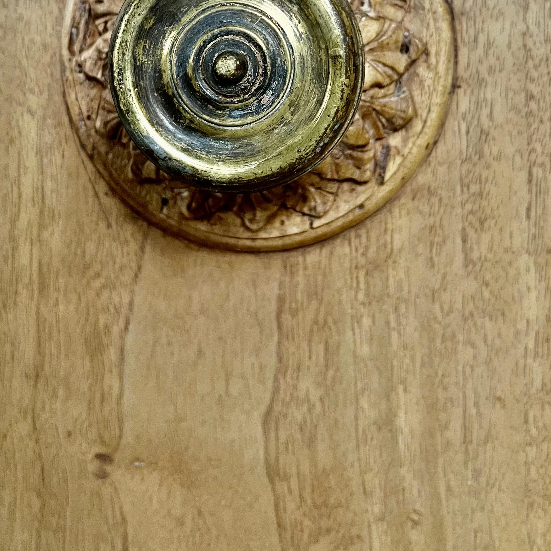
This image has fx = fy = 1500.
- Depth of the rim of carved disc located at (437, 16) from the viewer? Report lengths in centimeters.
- 46.6 cm
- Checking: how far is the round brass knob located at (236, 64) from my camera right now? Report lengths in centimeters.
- 42.9 cm
